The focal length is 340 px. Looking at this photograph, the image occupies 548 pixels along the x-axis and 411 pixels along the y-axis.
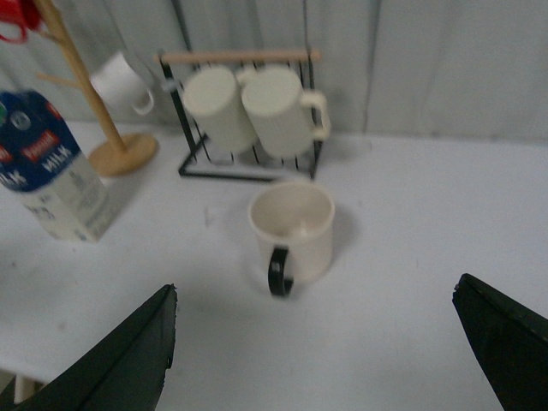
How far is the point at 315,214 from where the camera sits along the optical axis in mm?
430

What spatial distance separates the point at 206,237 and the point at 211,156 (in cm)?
17.7

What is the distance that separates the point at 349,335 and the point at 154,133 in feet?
1.777

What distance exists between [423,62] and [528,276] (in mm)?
299

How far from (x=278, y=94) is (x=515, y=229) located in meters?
0.333

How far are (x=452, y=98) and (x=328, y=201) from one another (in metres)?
0.277

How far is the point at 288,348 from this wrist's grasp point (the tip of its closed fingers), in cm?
27.5

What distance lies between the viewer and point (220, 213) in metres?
0.497

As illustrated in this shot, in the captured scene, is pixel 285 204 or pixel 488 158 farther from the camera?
pixel 488 158

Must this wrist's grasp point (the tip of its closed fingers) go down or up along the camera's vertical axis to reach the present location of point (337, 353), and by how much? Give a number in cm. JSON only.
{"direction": "down", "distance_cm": 12.0}

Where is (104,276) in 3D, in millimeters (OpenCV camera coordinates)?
(-222, 88, 444)

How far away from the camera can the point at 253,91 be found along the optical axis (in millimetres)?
415

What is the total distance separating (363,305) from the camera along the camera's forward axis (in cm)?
36.9

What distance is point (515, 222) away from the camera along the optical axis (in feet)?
1.385

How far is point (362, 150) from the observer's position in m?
0.559

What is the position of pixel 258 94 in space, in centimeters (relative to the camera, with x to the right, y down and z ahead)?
(-2.0, -13.9, 41.1)

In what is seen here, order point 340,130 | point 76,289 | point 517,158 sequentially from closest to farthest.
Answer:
1. point 76,289
2. point 517,158
3. point 340,130

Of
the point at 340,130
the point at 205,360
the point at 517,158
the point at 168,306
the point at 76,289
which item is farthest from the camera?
the point at 340,130

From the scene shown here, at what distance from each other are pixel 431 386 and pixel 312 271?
159 mm

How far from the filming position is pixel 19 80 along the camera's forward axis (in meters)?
0.710

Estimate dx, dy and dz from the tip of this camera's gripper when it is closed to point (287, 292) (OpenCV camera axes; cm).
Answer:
(0.6, 6.9, 27.5)

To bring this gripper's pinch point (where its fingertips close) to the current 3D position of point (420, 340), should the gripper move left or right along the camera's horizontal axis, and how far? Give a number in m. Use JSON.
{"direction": "right", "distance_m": 0.137}

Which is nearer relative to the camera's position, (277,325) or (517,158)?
(277,325)

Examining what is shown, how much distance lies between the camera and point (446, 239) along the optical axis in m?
0.416

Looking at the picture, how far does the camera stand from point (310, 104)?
408 millimetres

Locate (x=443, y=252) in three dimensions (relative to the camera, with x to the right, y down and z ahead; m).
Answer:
(0.201, 0.051, 0.404)

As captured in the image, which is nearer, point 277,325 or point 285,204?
point 277,325
